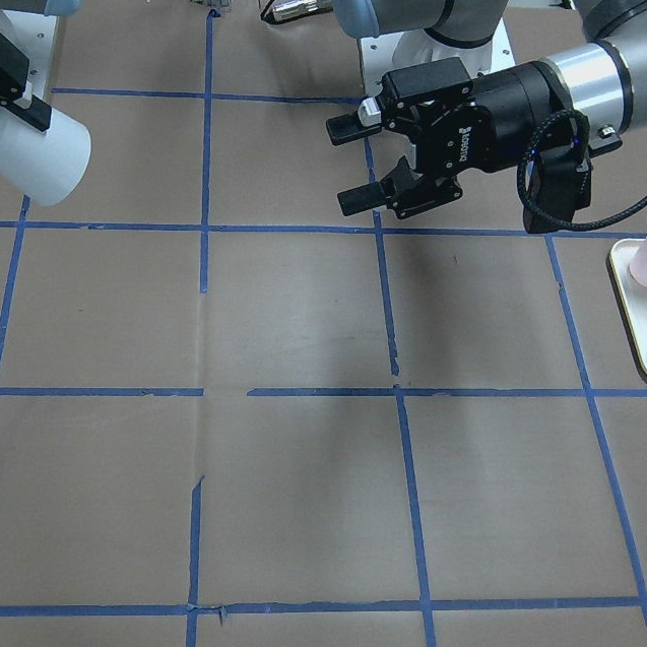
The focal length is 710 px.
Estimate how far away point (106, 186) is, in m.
0.99
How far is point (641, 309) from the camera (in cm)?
93.7
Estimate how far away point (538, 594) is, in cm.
75.6
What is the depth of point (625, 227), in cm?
99.3
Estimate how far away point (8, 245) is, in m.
0.94
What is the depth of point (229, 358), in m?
0.87
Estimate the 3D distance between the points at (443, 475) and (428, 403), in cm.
8.8
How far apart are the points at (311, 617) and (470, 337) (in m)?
0.39
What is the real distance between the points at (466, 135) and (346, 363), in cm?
39.4
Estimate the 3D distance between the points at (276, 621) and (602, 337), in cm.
54.0
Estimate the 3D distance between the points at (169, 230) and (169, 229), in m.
0.001
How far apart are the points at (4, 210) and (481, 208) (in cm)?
66.5
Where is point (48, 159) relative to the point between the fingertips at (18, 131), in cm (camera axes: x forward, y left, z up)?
-1.0, -2.7, -2.5
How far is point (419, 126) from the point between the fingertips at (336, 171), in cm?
7.7
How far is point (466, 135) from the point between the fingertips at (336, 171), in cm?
10.3
